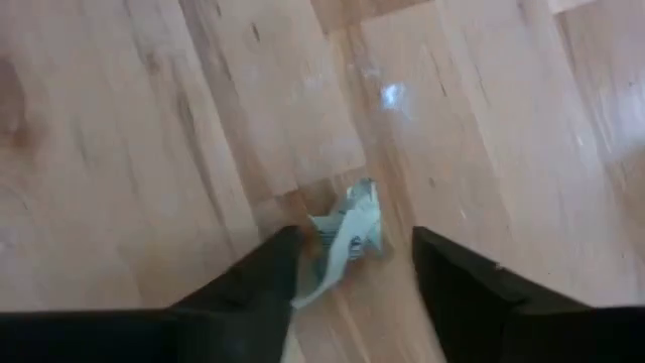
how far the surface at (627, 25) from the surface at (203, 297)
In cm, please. About 17.6 centimetres.
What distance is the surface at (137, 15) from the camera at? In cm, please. Roughly 11.2 centimetres from the viewpoint.
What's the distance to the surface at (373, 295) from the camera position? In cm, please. The camera is 11.5 centimetres from the surface at (373, 295).
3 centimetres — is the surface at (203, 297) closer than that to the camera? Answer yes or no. No.
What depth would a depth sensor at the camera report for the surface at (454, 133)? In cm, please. Roughly 11.9 centimetres.
